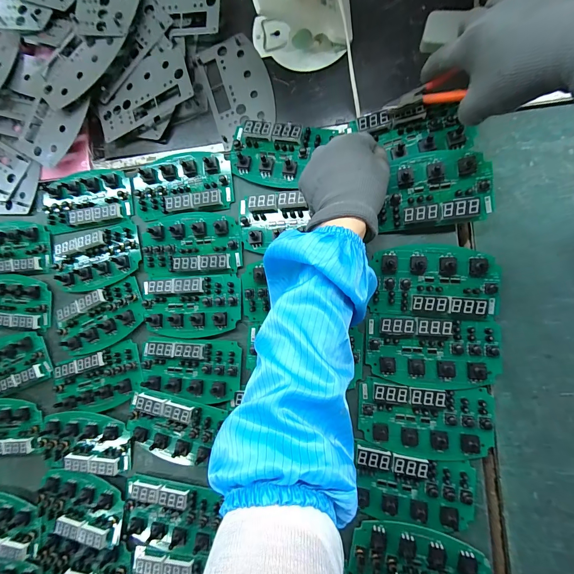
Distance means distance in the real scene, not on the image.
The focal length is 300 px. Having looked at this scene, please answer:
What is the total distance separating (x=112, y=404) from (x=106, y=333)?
0.343 feet

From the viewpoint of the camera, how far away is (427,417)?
355 millimetres

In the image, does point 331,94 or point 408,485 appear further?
point 331,94

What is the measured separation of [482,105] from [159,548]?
2.033 feet

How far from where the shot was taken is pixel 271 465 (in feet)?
0.599

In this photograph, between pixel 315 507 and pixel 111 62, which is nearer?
pixel 315 507

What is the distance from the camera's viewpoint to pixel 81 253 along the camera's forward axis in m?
0.455

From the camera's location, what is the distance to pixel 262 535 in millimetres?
167

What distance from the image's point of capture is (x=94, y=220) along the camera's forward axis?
1.459 ft

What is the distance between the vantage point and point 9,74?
0.469 meters

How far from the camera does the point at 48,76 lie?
443mm

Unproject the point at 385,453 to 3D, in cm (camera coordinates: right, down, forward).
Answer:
(11.5, 19.5, 35.3)

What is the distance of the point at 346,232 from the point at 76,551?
56.3 centimetres

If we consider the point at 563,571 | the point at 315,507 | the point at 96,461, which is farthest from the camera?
the point at 96,461

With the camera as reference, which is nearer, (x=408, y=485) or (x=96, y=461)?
(x=408, y=485)

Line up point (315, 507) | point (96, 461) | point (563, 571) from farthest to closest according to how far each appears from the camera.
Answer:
point (96, 461)
point (563, 571)
point (315, 507)

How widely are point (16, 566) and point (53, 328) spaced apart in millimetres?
341

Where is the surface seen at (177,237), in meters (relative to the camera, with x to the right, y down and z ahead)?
(-0.155, -0.069, 0.425)

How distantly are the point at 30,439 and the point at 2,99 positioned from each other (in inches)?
20.80

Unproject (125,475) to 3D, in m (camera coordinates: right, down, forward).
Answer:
(-0.227, 0.265, 0.424)

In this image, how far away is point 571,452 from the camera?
13.54 inches

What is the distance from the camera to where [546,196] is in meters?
0.355

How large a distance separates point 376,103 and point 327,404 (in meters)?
0.383
